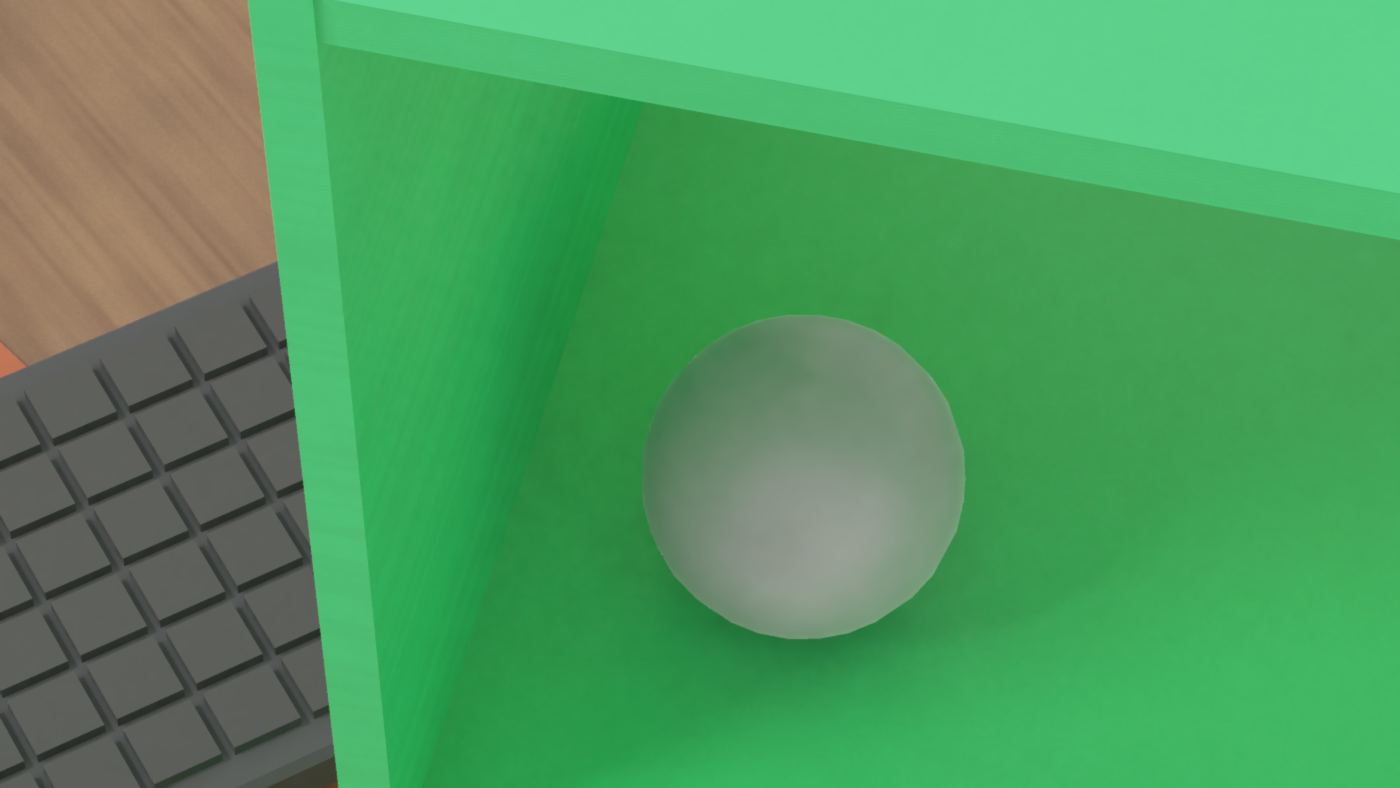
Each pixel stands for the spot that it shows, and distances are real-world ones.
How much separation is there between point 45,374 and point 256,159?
0.09 m

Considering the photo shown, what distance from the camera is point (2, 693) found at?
3.233 ft

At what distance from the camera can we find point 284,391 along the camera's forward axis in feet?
3.39

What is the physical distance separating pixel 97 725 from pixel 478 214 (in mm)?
444

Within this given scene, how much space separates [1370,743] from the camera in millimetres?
598

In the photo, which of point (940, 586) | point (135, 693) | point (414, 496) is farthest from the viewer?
point (135, 693)

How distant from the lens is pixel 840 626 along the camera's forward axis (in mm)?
590

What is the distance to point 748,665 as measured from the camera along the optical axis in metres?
0.60

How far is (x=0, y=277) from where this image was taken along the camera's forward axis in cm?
107.9

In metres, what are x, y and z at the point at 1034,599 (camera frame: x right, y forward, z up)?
(0.045, 0.611, -0.028)

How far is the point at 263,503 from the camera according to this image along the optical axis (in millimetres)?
1018

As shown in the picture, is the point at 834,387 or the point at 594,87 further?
the point at 834,387

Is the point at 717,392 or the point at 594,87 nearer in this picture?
the point at 594,87

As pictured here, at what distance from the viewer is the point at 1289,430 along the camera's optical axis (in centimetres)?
62.9

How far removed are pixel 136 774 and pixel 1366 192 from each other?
22.68 inches

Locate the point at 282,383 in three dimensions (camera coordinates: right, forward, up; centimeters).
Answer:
(-9.6, 103.5, 0.2)

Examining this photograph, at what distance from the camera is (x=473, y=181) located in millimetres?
551

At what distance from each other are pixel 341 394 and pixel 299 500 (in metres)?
0.51

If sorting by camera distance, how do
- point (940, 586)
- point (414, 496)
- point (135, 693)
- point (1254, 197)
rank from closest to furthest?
1. point (1254, 197)
2. point (414, 496)
3. point (940, 586)
4. point (135, 693)

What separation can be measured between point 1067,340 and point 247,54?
517mm

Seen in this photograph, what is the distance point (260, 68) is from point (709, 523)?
0.14m

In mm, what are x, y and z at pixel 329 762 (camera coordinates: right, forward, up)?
(-80, 981, -80)
